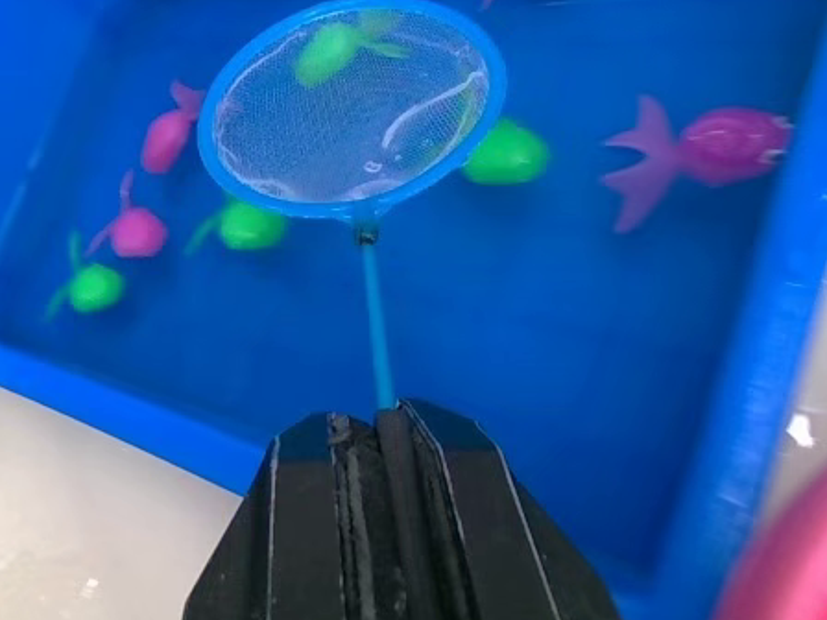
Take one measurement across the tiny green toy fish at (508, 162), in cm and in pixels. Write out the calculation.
Actual size ≈ 1.6 cm
Edge pixels: (493, 183), (530, 132)
Size in the image = sqrt((530 - 493)^2 + (183 - 132)^2) = 63 px
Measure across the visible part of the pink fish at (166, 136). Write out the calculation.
Actual size ≈ 3.6 cm
Edge pixels: (151, 171), (187, 88)
Size in the image = sqrt((187 - 151)^2 + (171 - 88)^2) = 90 px
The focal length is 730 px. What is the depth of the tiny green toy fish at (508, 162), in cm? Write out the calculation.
Distance = focal length * actual size / size in the image = 730 * 1.6 / 63 = 18.5 cm
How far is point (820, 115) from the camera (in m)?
0.122
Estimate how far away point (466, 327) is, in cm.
19.6
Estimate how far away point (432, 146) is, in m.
0.171
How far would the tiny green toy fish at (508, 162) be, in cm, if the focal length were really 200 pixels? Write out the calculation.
Distance = focal length * actual size / size in the image = 200 * 1.6 / 63 = 5.1 cm
